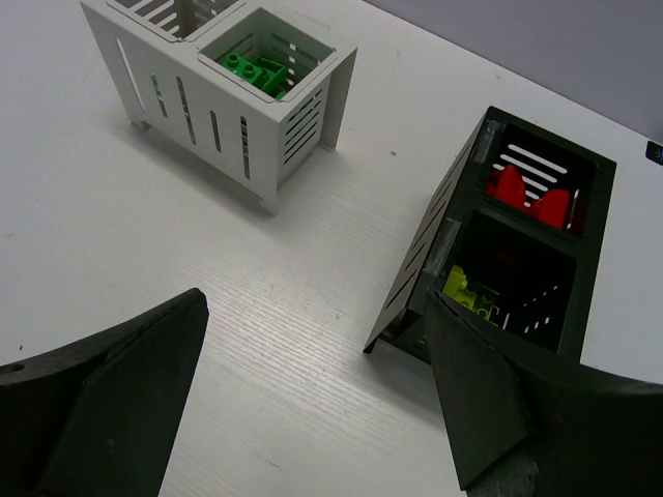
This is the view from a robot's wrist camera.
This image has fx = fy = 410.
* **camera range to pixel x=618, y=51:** 458 mm
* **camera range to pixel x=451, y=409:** 119 mm
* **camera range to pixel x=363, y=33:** 525 mm
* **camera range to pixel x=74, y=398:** 74 mm
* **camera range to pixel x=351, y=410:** 332 mm
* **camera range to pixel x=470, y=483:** 102 mm
